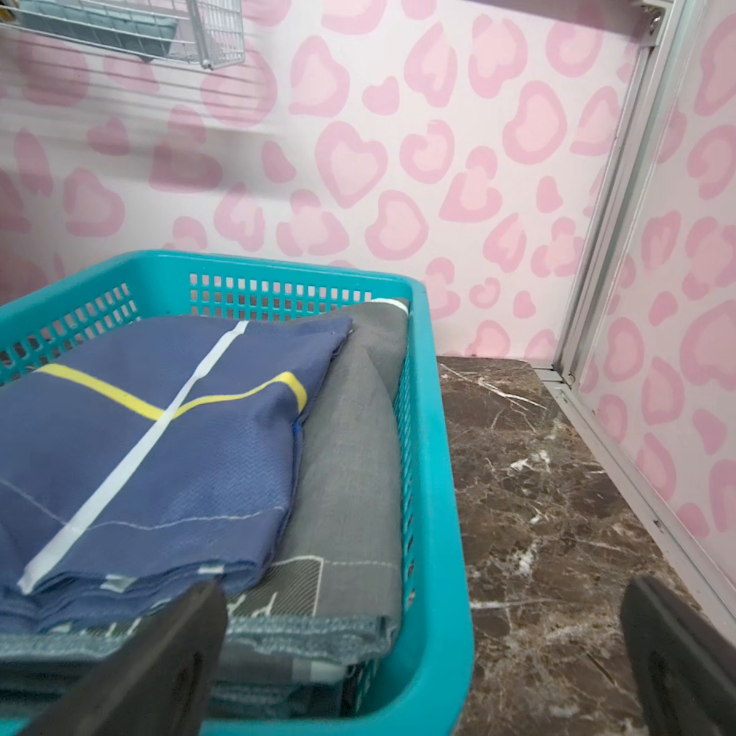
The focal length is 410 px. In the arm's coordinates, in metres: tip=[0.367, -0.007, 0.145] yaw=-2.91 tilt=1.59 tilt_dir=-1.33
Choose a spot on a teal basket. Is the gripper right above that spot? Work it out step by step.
Teal basket: at (441, 509)
Spot straight below the gripper: (411, 677)
Error right in the image ≈ 0.010 m
Error up in the image ≈ 0.057 m
Image right, in the arm's axes = (cos(yaw), sin(yaw)) = (cos(-2.91), sin(-2.91)) = (-0.973, -0.230)
Image up, in the arm's axes = (-sin(yaw), cos(yaw)) = (0.230, -0.973)
Move = error right × image right + error up × image up = 0.010 × (-0.973, -0.230) + 0.057 × (0.230, -0.973) = (0.003, -0.058) m
Target = tip + move = (0.367, -0.007) + (0.003, -0.058) = (0.370, -0.065) m
Distance to move = √(0.003² + (-0.058)²) = 0.058 m
Lined up (within 0.02 m)? 0.058 ≥ 0.02, so no
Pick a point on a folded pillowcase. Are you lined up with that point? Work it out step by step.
Folded pillowcase: at (121, 459)
Spot straight below the gripper: (411, 677)
Error right in the image ≈ -0.136 m
Error up in the image ≈ 0.090 m
Image right, in the arm's axes = (cos(yaw), sin(yaw)) = (cos(-2.91), sin(-2.91)) = (-0.973, -0.230)
Image up, in the arm's axes = (-sin(yaw), cos(yaw)) = (0.230, -0.973)
Move = error right × image right + error up × image up = -0.136 × (-0.973, -0.230) + 0.090 × (0.230, -0.973) = (0.153, -0.056) m
Target = tip + move = (0.367, -0.007) + (0.153, -0.056) = (0.520, -0.063) m
Distance to move = √(0.153² + (-0.056)²) = 0.163 m
Lined up (within 0.02 m)? 0.163 ≥ 0.02, so no
